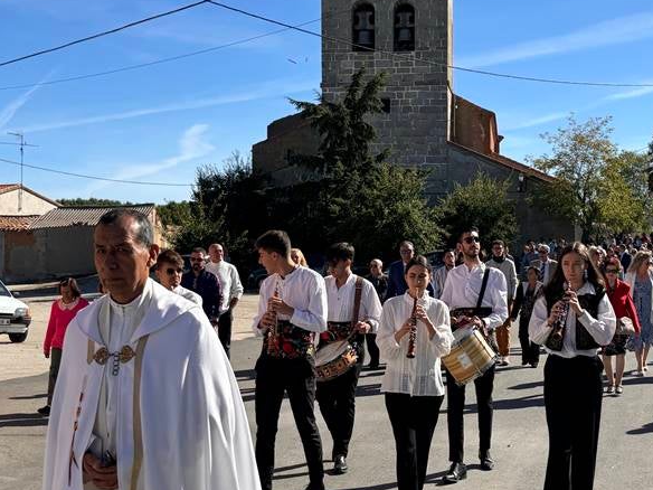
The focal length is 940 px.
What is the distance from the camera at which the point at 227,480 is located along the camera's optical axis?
3346 millimetres

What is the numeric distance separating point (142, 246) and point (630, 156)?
4648 centimetres

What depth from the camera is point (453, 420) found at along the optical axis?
24.9ft

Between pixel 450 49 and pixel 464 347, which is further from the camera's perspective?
pixel 450 49

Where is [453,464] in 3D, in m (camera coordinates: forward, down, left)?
(7.62, 1.78, -1.03)

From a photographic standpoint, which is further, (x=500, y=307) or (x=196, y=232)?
(x=196, y=232)

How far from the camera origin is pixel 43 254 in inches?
1987

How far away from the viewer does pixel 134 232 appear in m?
3.57

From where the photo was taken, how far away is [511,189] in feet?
148

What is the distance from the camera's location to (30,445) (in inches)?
380

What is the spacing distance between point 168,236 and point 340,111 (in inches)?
380

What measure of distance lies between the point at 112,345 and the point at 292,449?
593 cm

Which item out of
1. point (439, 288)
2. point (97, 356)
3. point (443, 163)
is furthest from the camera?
point (443, 163)

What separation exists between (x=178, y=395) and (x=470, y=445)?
600 cm

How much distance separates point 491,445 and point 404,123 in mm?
38766

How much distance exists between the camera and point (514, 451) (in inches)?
339

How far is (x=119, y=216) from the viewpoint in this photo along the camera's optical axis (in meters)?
3.58

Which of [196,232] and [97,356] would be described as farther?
[196,232]

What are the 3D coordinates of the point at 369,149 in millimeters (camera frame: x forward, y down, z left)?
(43611, -4428, -1997)

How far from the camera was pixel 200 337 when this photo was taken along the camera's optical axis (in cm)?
341

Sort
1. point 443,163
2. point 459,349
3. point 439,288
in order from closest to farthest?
point 459,349, point 439,288, point 443,163

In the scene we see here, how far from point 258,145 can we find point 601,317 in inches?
1722

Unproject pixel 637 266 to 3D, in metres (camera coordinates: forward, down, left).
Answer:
(13.86, 0.33, -4.68)
